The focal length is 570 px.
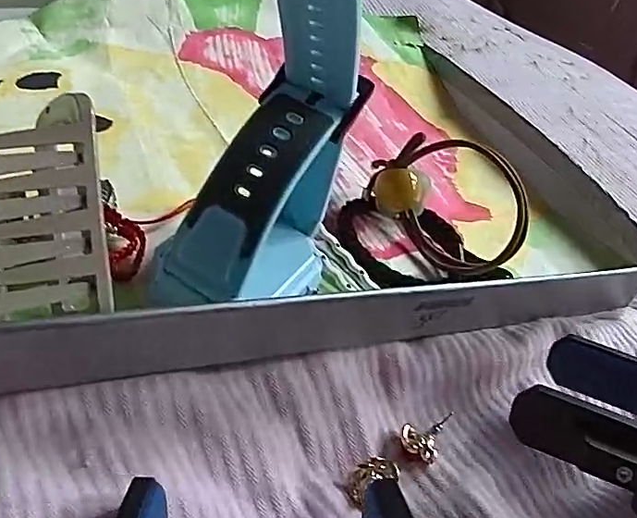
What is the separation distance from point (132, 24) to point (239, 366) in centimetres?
23.0

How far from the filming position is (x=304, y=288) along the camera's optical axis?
169mm

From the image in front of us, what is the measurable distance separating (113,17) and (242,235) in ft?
0.74

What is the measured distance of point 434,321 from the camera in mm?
181

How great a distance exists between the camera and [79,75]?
257 mm

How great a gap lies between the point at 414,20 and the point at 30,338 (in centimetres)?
36.8

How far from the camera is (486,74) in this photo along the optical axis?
1.444 feet

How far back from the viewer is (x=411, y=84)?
0.37m

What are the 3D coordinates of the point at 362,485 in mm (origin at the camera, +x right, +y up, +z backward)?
(13, -62, -150)

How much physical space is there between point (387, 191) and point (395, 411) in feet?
0.29

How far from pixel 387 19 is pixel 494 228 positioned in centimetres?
20.2

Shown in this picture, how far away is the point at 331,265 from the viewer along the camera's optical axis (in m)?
0.19

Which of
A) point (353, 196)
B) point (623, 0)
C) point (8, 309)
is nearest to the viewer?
point (8, 309)

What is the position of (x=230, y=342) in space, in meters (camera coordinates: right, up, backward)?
(-0.022, -0.021, -0.144)

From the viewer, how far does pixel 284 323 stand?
14.5 cm

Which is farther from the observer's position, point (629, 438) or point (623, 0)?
point (623, 0)

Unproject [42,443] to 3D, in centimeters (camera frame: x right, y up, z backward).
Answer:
(-6.6, -4.3, -11.9)

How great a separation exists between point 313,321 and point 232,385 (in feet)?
0.10

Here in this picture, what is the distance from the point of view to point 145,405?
0.14 metres

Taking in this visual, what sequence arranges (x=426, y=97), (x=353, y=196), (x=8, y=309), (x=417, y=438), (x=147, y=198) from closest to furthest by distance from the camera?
(x=8, y=309)
(x=417, y=438)
(x=147, y=198)
(x=353, y=196)
(x=426, y=97)

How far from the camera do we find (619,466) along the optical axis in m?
0.13

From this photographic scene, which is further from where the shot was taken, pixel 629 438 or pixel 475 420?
pixel 475 420

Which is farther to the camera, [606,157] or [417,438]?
[606,157]
